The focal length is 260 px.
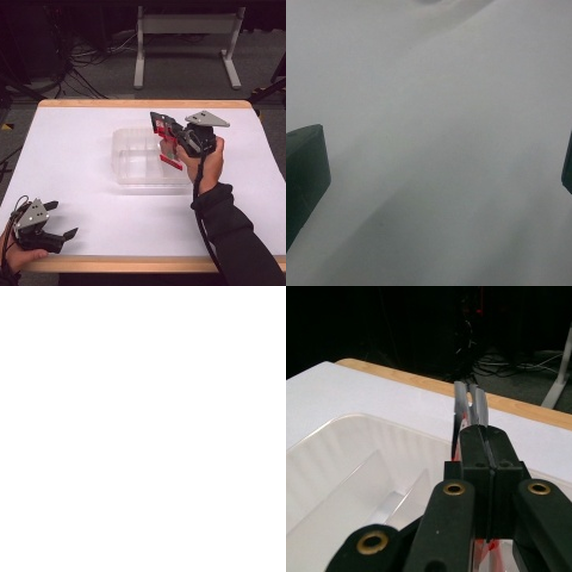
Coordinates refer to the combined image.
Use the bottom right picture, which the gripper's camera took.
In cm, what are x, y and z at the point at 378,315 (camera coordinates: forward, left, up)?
(137.5, 25.8, 59.0)

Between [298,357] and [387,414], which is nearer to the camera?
[387,414]

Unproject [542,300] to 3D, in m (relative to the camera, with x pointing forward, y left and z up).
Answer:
(1.671, -0.770, 0.870)

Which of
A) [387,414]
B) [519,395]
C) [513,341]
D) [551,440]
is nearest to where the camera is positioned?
[551,440]

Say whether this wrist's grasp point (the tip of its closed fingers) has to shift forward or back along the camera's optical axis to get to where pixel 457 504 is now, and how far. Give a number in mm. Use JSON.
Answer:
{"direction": "back", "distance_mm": 47}

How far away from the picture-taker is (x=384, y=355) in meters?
1.50

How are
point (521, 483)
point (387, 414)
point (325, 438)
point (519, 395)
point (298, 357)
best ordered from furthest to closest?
point (519, 395)
point (298, 357)
point (387, 414)
point (325, 438)
point (521, 483)

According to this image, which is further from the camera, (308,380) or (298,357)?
(298,357)

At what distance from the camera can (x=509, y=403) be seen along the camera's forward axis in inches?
16.51

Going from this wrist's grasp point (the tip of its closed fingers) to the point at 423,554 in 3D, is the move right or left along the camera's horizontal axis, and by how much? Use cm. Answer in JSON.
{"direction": "left", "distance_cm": 2.3}

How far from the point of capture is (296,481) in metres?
0.23

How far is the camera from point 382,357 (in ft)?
4.89

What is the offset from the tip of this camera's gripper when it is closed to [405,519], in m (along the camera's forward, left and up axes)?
(0.105, 0.040, -0.067)

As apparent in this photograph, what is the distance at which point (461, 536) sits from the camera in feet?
0.17

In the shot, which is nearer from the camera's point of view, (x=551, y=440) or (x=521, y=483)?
(x=521, y=483)

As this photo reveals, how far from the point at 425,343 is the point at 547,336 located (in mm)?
922

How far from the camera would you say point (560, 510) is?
0.06 metres

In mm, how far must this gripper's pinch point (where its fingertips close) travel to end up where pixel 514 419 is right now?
270

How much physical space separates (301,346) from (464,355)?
1014 millimetres

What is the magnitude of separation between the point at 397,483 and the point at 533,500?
0.23 metres

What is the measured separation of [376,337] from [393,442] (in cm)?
128.7

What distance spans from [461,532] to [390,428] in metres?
0.19

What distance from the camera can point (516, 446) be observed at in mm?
322

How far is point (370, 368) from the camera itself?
543 mm

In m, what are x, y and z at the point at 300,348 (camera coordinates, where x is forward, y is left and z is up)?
(1.095, 0.508, 0.322)

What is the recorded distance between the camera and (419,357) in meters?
1.73

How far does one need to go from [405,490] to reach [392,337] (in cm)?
137.2
